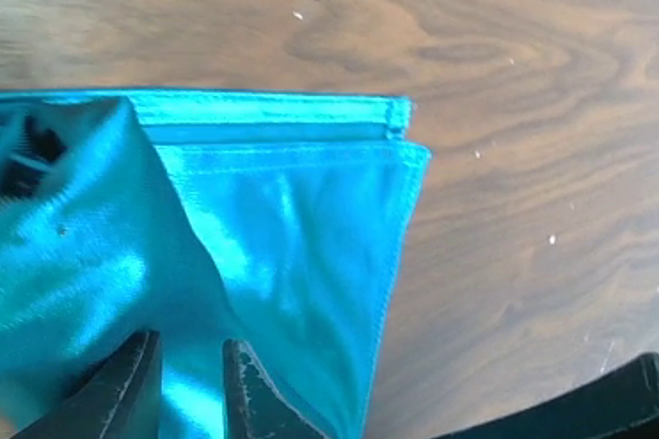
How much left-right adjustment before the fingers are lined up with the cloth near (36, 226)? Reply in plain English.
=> Maybe 2.3 centimeters to the left.
